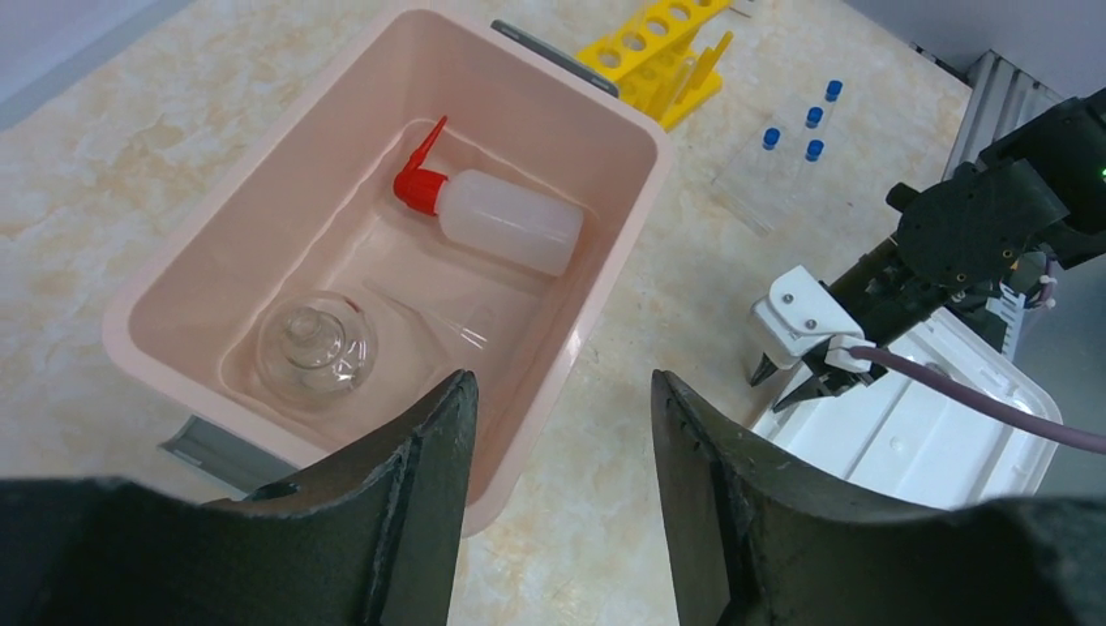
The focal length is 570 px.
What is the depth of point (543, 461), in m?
0.43
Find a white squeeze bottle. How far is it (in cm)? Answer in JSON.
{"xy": [505, 221], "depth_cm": 43.3}
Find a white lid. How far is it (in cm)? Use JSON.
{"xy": [892, 437], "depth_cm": 49.7}
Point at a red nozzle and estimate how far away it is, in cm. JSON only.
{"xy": [416, 185], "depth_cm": 43.7}
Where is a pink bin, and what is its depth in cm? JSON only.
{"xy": [301, 227], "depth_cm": 38.2}
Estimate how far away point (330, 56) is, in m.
0.51
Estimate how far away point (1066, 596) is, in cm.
3.1
